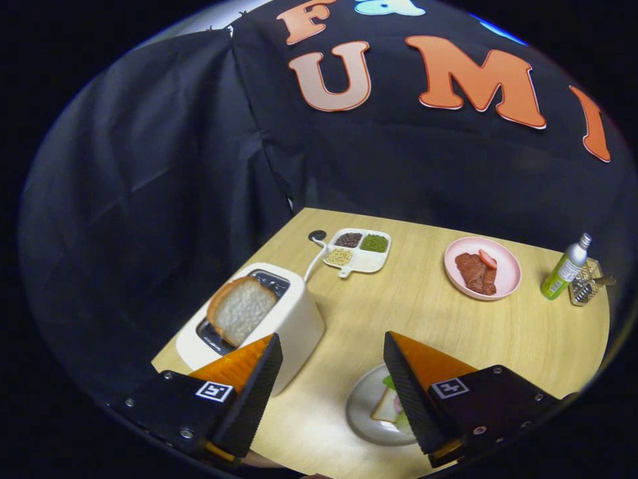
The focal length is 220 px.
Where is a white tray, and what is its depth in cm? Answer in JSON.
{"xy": [369, 260], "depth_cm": 51.3}
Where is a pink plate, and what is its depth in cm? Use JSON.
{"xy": [467, 245], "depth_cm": 49.3}
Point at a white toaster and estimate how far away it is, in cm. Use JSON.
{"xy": [292, 320], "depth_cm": 26.7}
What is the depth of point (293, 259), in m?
0.590
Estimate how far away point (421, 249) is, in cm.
53.4
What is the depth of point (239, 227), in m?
0.918
